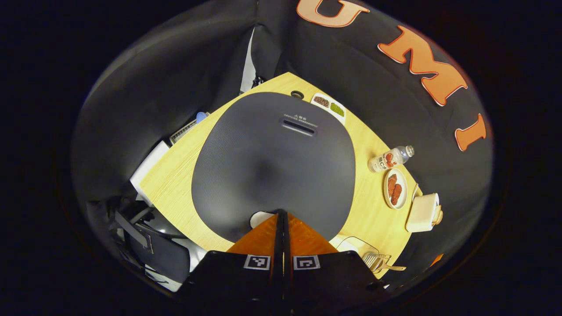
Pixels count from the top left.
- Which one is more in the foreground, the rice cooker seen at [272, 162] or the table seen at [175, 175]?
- The rice cooker, it seems.
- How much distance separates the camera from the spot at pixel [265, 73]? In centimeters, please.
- Its depth is about 85.0 cm.
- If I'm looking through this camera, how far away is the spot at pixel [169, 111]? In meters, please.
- The camera is 0.581 m from the spot at pixel [169, 111].
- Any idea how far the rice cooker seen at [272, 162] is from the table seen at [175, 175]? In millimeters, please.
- Around 317 mm.
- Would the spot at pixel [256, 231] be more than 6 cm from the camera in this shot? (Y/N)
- Y.
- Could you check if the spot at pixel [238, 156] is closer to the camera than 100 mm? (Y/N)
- N.
